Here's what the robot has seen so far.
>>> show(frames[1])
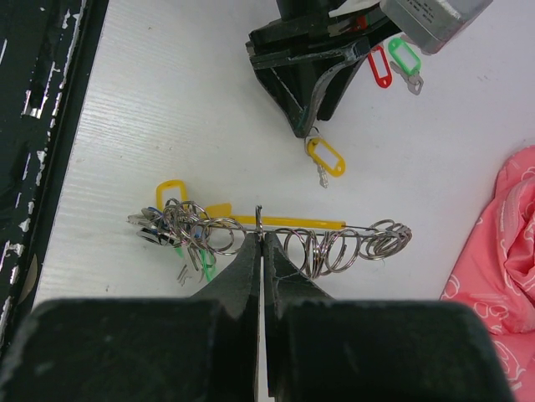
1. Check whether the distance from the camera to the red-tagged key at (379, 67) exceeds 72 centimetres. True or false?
False
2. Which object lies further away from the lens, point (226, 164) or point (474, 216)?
point (474, 216)
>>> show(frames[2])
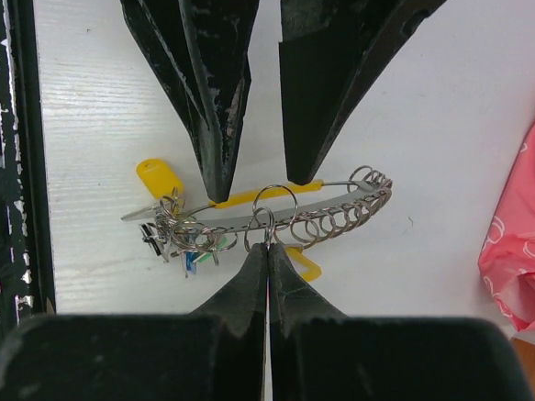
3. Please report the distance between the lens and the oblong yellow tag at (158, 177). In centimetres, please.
26.4
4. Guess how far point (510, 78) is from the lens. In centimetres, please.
37.8
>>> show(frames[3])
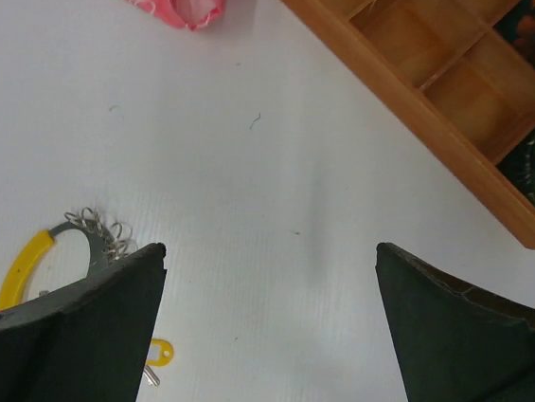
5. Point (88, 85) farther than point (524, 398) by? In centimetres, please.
29.3
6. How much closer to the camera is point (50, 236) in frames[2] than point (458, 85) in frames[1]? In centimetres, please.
16.5
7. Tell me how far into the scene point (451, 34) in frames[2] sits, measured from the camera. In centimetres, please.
35.5
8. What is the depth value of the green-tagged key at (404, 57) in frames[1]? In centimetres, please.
37.9
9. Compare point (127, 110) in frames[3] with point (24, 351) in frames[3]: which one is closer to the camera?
point (24, 351) in frames[3]
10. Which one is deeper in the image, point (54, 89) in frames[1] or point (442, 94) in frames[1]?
point (442, 94) in frames[1]
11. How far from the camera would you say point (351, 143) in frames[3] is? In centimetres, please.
34.4
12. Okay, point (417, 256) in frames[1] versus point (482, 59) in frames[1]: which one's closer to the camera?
point (417, 256) in frames[1]
